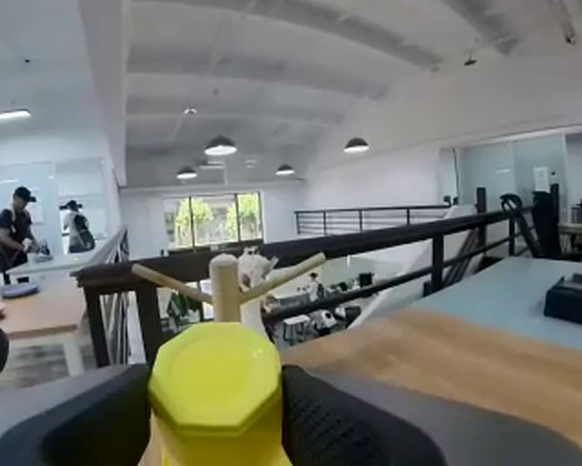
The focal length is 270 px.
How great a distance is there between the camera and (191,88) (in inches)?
177.55

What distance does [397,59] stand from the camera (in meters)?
4.45

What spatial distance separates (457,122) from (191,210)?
5.79 metres

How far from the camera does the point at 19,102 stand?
9.752 ft

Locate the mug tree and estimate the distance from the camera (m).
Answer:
(224, 284), 0.195 m

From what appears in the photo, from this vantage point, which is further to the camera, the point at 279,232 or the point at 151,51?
the point at 279,232

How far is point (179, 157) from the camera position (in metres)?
5.75

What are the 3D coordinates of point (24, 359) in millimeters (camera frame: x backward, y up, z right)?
(-1596, -1198, -2299)

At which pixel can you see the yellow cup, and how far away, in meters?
[219,421], 0.077 meters

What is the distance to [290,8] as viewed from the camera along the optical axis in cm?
311.9

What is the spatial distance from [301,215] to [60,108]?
611.3 cm

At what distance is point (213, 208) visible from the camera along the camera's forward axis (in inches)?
242.21

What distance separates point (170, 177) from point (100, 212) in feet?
6.09

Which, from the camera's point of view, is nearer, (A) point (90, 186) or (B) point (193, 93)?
(A) point (90, 186)

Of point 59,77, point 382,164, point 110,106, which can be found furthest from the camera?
point 382,164

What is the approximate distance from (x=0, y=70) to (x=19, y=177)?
1.92m

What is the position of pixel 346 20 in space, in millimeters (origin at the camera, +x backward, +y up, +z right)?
(-3586, 3106, 982)

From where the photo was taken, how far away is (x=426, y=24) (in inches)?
142.08

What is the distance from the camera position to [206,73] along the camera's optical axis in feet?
12.91
